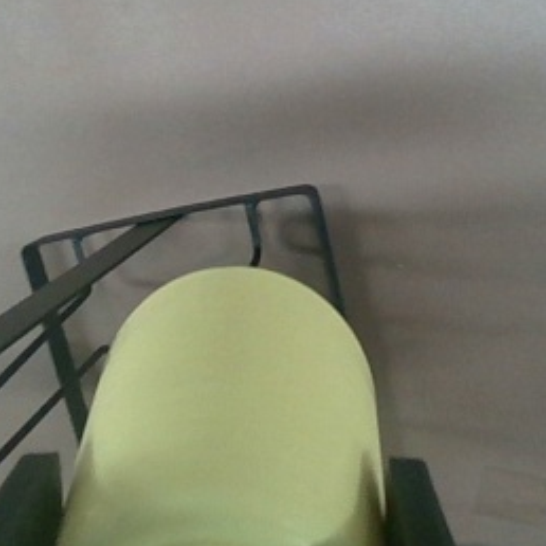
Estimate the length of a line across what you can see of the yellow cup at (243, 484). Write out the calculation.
Real size ≈ 5.3 cm
Endpoints: (73, 484), (379, 484)
Size in the image = 379 − 73 = 306 px
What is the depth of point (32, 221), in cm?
35.6
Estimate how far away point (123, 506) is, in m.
0.12
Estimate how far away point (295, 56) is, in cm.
31.8
